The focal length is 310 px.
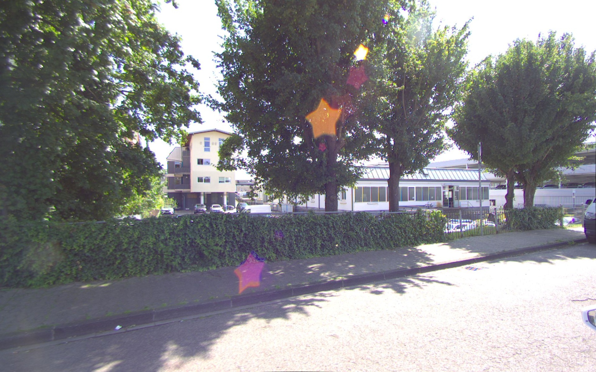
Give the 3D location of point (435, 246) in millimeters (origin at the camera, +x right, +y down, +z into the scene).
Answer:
(3649, 1525, 8249)

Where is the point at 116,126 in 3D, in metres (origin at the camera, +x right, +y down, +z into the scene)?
(-4.20, -1.35, 7.00)

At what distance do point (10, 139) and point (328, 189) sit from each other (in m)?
6.74

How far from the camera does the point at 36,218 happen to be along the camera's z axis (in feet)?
16.5

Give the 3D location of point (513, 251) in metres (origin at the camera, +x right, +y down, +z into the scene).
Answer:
(5.85, 1.66, 8.37)

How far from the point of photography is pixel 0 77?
4.67 metres

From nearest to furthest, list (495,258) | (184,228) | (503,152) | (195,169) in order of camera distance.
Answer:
(184,228), (495,258), (503,152), (195,169)

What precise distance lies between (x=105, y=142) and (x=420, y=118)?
29.5 feet

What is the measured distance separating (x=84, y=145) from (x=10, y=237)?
2.19 m

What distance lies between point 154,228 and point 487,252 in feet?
25.6

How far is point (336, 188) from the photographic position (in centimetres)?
887

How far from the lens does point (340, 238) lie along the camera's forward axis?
7.90 m

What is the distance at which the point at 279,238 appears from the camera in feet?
23.0

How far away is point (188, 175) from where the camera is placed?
65683 millimetres

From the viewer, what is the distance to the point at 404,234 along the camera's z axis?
29.7 ft

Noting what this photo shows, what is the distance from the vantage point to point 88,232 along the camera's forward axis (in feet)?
17.4

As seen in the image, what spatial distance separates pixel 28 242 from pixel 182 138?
16.8 feet

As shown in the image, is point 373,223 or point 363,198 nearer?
point 373,223

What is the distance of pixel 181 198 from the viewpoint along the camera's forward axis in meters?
65.0

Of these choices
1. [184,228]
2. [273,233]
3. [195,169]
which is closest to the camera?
[184,228]

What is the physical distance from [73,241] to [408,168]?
29.9ft

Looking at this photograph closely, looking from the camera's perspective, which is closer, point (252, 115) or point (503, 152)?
point (252, 115)

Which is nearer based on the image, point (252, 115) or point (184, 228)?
point (184, 228)
